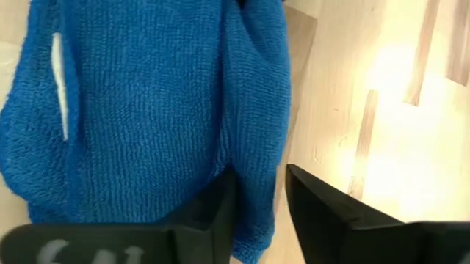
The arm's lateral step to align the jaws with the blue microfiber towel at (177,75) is 3.5 centimeters left.
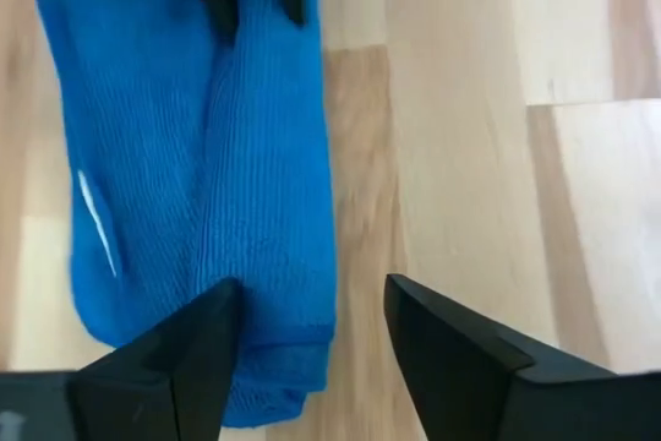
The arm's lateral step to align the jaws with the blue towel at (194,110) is 3.6 centimeters left.
